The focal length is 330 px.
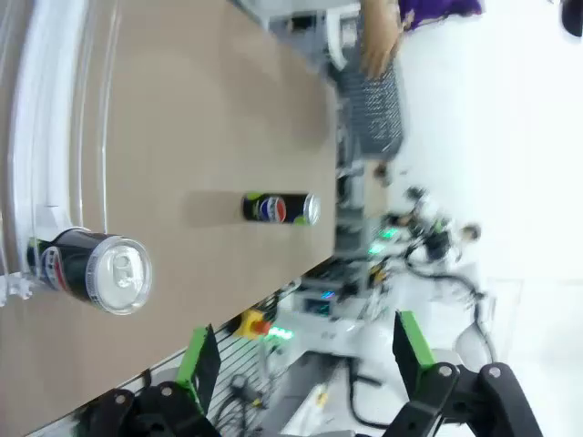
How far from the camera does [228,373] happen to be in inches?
32.44

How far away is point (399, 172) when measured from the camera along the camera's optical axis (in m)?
4.022

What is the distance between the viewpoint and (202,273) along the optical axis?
1.703ft

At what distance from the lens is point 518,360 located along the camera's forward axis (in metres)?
3.548

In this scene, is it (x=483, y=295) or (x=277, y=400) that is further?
(x=277, y=400)

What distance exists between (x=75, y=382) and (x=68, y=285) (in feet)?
0.609

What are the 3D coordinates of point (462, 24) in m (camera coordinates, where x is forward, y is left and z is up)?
(3.279, -2.169, 2.544)

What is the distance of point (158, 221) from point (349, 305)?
9.446ft

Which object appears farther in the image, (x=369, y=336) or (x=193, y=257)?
(x=369, y=336)

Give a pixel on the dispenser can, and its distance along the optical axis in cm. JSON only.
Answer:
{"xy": [90, 269], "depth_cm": 18.8}

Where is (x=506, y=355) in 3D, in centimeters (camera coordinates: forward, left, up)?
(363.8, -295.0, -181.7)

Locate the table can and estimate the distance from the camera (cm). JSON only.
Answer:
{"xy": [280, 208], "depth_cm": 58.0}

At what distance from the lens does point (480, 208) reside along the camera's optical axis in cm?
362.4

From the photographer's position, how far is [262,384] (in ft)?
3.232

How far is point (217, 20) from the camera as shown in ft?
1.603

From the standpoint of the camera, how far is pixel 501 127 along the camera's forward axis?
3338 mm

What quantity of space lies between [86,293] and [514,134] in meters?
4.338

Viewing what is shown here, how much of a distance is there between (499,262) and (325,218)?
360.2cm

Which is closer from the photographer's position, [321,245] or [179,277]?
[179,277]
